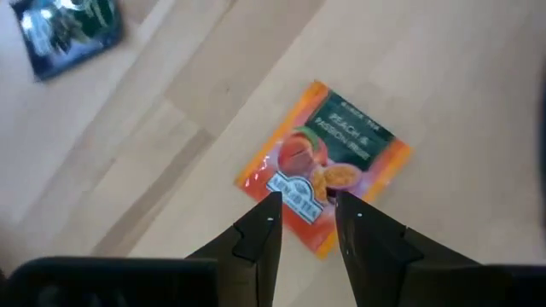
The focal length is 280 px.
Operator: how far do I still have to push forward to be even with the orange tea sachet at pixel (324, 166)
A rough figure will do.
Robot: 37 mm
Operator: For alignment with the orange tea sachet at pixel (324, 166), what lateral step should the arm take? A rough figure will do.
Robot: 15 mm right
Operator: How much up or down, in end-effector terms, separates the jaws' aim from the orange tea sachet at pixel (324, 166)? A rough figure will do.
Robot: 1 mm up
